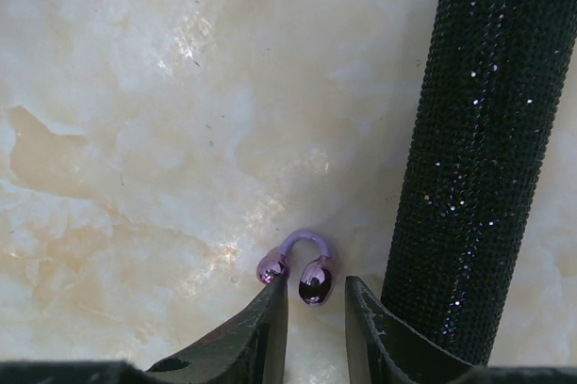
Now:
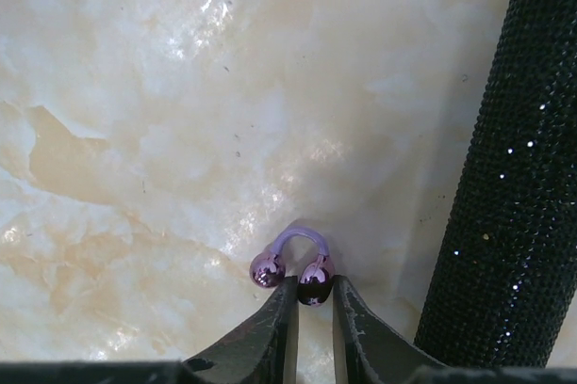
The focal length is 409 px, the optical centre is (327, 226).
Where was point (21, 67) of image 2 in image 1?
[0, 69]
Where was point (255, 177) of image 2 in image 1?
[227, 165]
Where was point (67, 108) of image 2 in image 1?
[46, 107]
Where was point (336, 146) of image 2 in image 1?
[303, 132]
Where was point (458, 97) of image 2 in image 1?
[413, 81]
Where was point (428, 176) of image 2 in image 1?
[390, 156]
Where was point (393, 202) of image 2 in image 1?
[359, 182]
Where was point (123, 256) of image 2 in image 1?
[103, 248]
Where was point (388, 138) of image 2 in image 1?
[351, 122]
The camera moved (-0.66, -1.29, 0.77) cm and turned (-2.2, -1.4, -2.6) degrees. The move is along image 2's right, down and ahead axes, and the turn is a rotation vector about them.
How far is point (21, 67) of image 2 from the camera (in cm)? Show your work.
In image 1: (0, 69)
Lens distortion: small
Corrected for the turn = (0, 69) rotated by (2.2, 1.4, 2.6) degrees = (19, 39)
Shift in y = 39 - 67 = -28 px
Pixels from centre = 39 - 226 = -187 px
Depth = (focal length * move down - pixels from centre * move ahead) / shift = (409 * (-1.29) - (-187) * 0.77) / (-28) = (-527.61 - (-143.99)) / (-28) = -383.62 / (-28) = 13.7 cm
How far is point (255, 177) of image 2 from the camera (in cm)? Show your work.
In image 1: (227, 165)
Lens distortion: small
Corrected for the turn = (227, 165) rotated by (2.2, 1.4, 2.6) degrees = (240, 145)
Shift in y = 145 - 177 = -32 px
Pixels from centre = 145 - 226 = -81 px
Depth = (focal length * move down - pixels from centre * move ahead) / shift = (409 * (-1.29) - (-81) * 0.77) / (-32) = (-527.61 - (-62.37)) / (-32) = -465.24 / (-32) = 14.5 cm
